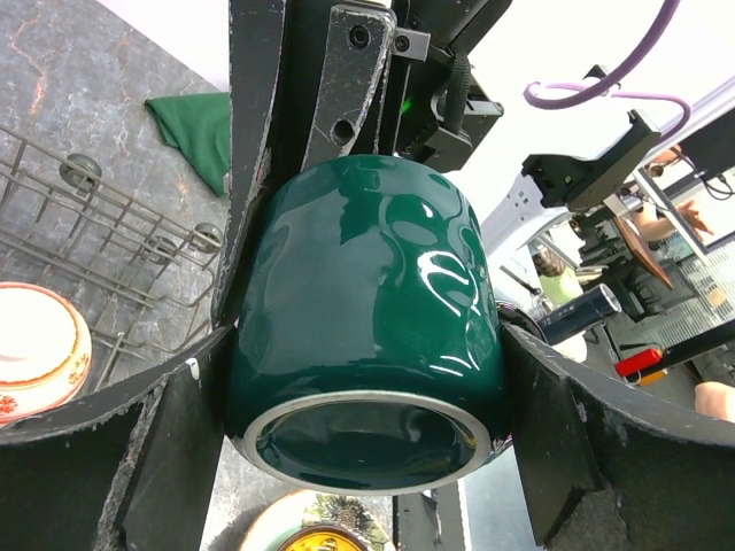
Seen through the back of a slide of this image, which side holds the red-and-white patterned bowl located at (44, 333), left or right?
[A] right
[B] left
=> [A] right
Where would the dish rack located at (80, 238) land, bottom or top, once the image is given a quarter-turn counterclockwise?
[A] bottom
[B] top
=> [A] bottom
